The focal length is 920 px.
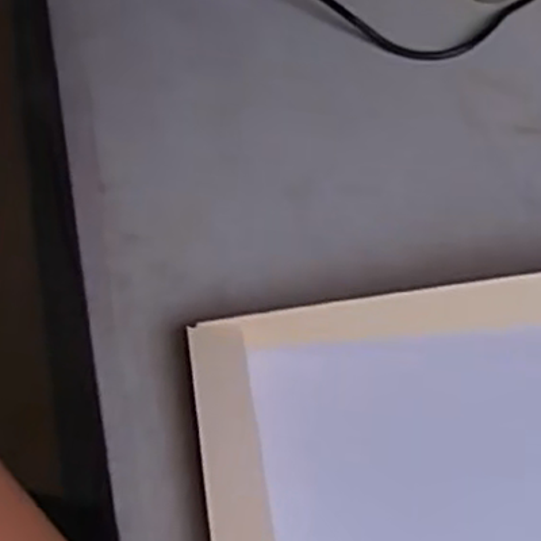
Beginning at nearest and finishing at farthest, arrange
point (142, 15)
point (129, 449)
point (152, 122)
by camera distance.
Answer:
point (129, 449), point (152, 122), point (142, 15)

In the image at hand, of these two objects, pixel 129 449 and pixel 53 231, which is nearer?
pixel 129 449

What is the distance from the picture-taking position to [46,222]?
129.2 centimetres

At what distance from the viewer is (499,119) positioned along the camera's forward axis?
62.0 cm

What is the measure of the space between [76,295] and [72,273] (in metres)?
0.035

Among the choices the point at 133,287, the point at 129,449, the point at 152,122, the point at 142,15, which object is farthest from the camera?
the point at 142,15

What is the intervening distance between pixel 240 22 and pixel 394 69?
11.4 cm

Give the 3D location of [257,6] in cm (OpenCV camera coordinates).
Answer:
(-0.9, -18.9, 65.0)

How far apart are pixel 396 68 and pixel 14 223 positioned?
810 millimetres

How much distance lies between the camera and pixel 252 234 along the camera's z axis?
54.2cm

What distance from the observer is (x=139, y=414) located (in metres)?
0.479

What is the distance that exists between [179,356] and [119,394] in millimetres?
37

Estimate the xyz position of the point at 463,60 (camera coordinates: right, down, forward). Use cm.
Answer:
(13.5, -14.8, 64.8)

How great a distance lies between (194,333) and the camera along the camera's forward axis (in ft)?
1.570

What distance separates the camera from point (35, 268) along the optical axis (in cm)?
131.1

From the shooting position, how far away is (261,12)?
25.56 inches

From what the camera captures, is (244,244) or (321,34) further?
(321,34)

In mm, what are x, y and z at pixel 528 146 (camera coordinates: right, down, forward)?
(170, -82, 614)

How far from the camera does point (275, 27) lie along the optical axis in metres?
0.642

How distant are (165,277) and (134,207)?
48 millimetres

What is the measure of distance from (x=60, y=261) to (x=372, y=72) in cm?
79.7

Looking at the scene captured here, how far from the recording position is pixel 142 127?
23.20 inches
